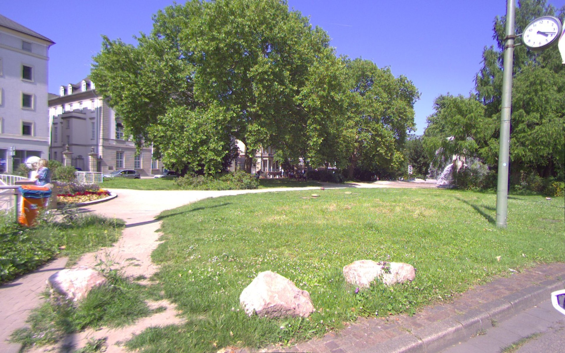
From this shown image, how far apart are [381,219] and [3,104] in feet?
166

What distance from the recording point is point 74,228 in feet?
19.5

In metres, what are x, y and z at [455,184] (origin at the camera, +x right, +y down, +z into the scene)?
(17.07, 0.57, 28.86)

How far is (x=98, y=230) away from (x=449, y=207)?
9.67 metres

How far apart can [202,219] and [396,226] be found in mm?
4567

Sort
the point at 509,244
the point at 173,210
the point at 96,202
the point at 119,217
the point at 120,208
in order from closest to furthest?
the point at 509,244 → the point at 119,217 → the point at 173,210 → the point at 120,208 → the point at 96,202

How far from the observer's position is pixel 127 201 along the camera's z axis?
38.9 feet

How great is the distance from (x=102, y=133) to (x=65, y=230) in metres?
50.8

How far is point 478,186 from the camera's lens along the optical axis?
26438 millimetres

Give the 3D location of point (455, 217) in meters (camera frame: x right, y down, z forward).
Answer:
(4.76, 1.05, 8.07)

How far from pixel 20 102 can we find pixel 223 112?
116 feet

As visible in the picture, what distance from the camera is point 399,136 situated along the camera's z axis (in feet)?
157

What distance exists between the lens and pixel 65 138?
166ft

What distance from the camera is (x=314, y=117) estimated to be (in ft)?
84.5

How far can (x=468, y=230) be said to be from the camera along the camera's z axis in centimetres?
669

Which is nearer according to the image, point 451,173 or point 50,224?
point 50,224

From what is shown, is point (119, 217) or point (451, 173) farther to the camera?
point (451, 173)

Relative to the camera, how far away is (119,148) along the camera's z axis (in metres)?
50.7

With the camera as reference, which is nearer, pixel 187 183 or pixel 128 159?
pixel 187 183

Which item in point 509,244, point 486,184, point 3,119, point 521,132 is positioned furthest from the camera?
point 3,119

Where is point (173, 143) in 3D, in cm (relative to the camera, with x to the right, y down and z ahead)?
(-872, -262, 2282)

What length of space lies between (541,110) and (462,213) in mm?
18393

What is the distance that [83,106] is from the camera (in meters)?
51.1
